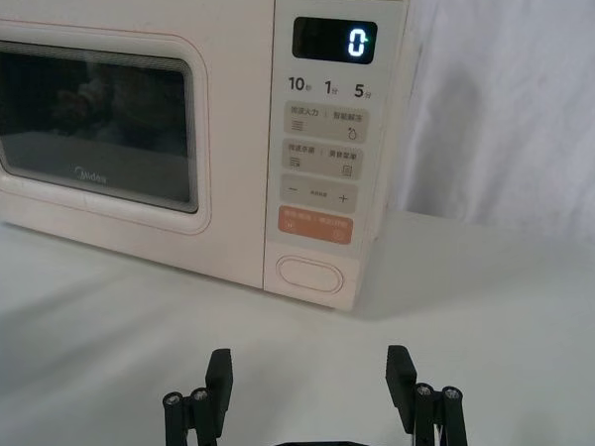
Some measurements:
Pixel x=219, y=153 has a depth from the camera of 301 millimeters.
The distance from the camera to pixel x=149, y=321 is 317 millimeters.
From where the picture was taken, the wide pill-shaped button at x=311, y=275 is about 322 millimeters away.
Along the camera's viewing axis, pixel x=247, y=143 is 290 millimeters out.
Of pixel x=232, y=168 and pixel x=29, y=223, the one with the larger depth is pixel x=29, y=223.
Pixel x=483, y=343 has a depth from the camera of 327 millimeters.
